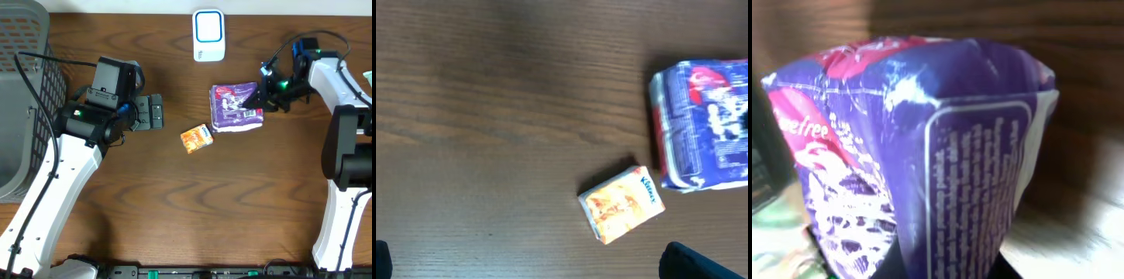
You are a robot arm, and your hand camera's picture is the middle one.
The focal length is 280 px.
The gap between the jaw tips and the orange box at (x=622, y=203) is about 21.3 centimeters.
